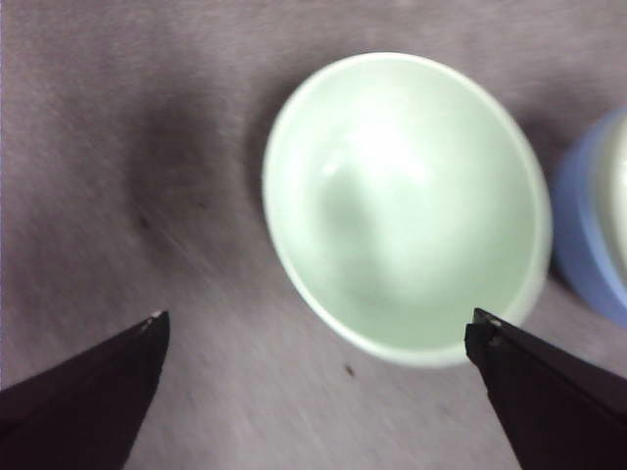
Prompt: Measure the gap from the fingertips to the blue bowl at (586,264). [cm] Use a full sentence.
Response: From the end effector fingertips to the blue bowl at (586,264) it is 18.2 centimetres.

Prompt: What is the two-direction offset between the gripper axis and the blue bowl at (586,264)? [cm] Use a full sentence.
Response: The alignment correction needed for the blue bowl at (586,264) in the end effector's frame is 14.4 centimetres right and 2.8 centimetres down.

